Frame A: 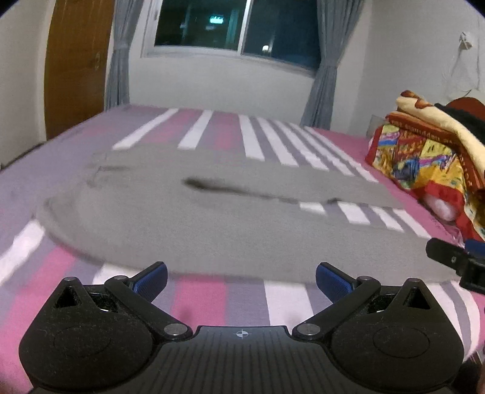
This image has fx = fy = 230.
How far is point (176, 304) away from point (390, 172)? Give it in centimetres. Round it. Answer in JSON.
{"value_cm": 90}
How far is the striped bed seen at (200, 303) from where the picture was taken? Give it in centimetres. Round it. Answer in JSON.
{"value_cm": 22}
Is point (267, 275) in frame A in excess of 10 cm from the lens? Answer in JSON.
{"value": true}
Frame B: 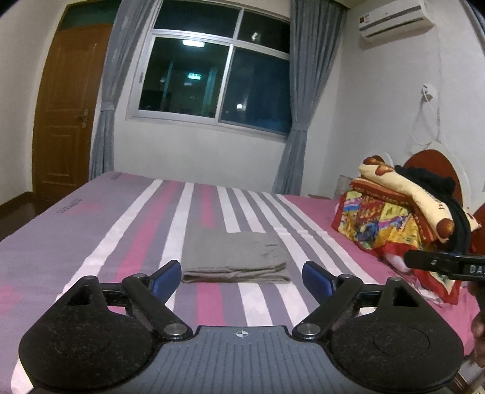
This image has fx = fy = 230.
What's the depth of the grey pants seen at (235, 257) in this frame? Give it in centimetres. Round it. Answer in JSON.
{"value_cm": 59}
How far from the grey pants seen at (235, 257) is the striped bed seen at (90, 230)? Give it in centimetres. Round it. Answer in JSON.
{"value_cm": 47}
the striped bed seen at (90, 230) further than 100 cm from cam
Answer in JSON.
{"value": false}
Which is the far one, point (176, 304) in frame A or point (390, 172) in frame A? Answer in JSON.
{"value": "point (390, 172) in frame A"}
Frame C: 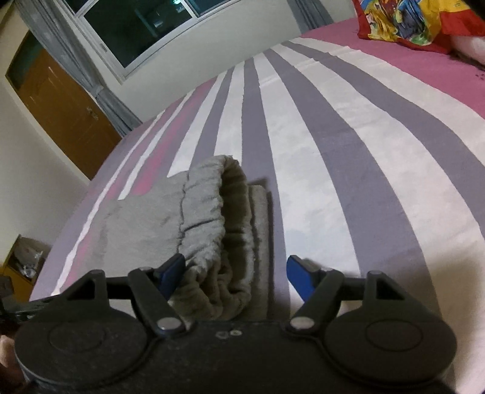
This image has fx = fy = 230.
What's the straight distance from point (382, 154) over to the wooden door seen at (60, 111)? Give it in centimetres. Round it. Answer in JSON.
{"value_cm": 264}
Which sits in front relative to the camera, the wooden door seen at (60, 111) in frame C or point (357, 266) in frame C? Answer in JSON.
{"value": "point (357, 266) in frame C"}
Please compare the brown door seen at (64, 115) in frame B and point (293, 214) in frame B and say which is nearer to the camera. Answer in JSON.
{"value": "point (293, 214) in frame B"}
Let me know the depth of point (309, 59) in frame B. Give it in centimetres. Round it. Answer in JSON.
{"value_cm": 183}
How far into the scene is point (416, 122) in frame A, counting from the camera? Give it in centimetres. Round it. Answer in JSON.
{"value_cm": 65}
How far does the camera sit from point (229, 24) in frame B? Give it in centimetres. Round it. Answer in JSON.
{"value_cm": 169}
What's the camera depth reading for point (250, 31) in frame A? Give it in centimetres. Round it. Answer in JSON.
{"value_cm": 153}
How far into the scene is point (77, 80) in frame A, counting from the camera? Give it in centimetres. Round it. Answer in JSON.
{"value_cm": 145}
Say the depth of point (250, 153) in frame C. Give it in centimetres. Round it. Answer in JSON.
{"value_cm": 30}
